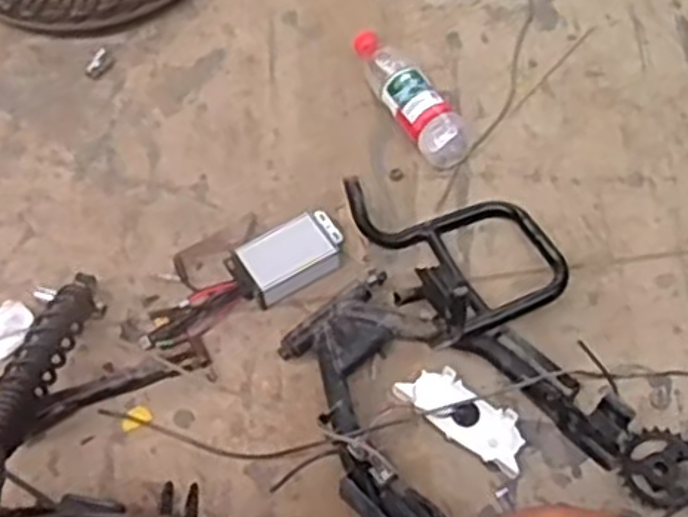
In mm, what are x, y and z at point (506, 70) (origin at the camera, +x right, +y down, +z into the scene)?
(223, -255, 1194)

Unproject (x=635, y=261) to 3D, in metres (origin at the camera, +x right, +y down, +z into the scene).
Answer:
(0.348, 0.004, 1.025)

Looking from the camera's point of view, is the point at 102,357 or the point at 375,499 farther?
the point at 102,357

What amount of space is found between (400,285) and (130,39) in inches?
20.96

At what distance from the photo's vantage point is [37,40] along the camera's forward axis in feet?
4.061

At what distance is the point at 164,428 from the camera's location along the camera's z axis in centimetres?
93.6

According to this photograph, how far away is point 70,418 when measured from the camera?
3.114 ft

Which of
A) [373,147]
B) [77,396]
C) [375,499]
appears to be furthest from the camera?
[373,147]

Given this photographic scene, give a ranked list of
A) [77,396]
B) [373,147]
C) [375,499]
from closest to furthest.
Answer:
[375,499] → [77,396] → [373,147]

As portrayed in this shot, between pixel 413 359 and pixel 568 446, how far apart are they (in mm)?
189

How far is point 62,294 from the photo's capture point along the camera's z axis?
3.202 feet

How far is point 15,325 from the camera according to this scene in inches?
38.47

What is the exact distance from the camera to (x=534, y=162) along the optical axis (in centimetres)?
111.3

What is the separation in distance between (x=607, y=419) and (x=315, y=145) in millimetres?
512

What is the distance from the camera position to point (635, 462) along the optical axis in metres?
0.866

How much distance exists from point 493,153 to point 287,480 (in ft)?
1.609

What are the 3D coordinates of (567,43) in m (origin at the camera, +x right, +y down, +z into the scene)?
(0.312, -0.297, 1.213)

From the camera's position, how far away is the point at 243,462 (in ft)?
2.983

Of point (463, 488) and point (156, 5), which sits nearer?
point (463, 488)

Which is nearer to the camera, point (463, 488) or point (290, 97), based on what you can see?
point (463, 488)

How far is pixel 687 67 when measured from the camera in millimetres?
1169

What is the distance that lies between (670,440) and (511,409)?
166mm

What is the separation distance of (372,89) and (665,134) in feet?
1.258
